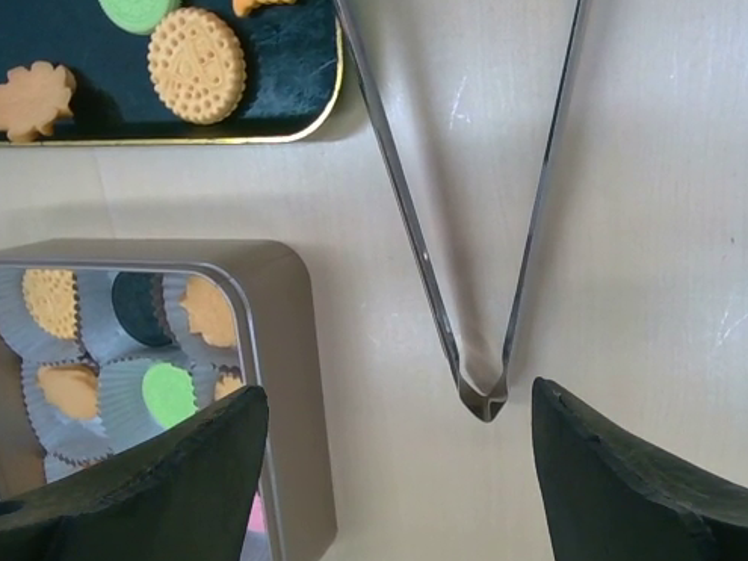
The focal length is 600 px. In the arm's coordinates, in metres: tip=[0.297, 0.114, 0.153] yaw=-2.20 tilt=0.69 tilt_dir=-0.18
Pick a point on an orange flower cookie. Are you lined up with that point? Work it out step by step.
Orange flower cookie: at (27, 103)
Going straight down, the gripper lands at: (503, 293)
Error right in the image ~ -0.229 m
Error up in the image ~ 0.087 m
Image right, in the arm's axes = (cos(yaw), sin(yaw)) = (cos(-2.20), sin(-2.20)) = (-0.589, -0.808)
Image up, in the arm's axes = (-sin(yaw), cos(yaw)) = (0.808, -0.589)
Move = error right * image right + error up * image up = -0.229 * (-0.589, -0.808) + 0.087 * (0.808, -0.589) = (0.205, 0.134) m
Target = tip + move = (0.297, 0.114) + (0.205, 0.134) = (0.502, 0.248) m
Distance to move = sqrt(0.205**2 + 0.134**2) = 0.245 m
Lined up (within 0.02 m)? 0.245 >= 0.02, so no
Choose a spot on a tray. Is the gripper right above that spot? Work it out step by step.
Tray: at (11, 8)
Going straight down, the gripper lands at: (503, 293)
Error right in the image ~ -0.251 m
Error up in the image ~ 0.134 m
Image right, in the arm's axes = (cos(yaw), sin(yaw)) = (cos(-2.20), sin(-2.20)) = (-0.589, -0.808)
Image up, in the arm's axes = (-sin(yaw), cos(yaw)) = (0.808, -0.589)
Move = error right * image right + error up * image up = -0.251 * (-0.589, -0.808) + 0.134 * (0.808, -0.589) = (0.256, 0.124) m
Target = tip + move = (0.297, 0.114) + (0.256, 0.124) = (0.553, 0.238) m
Distance to move = sqrt(0.256**2 + 0.124**2) = 0.284 m
Lined up (within 0.02 m)? 0.284 >= 0.02, so no
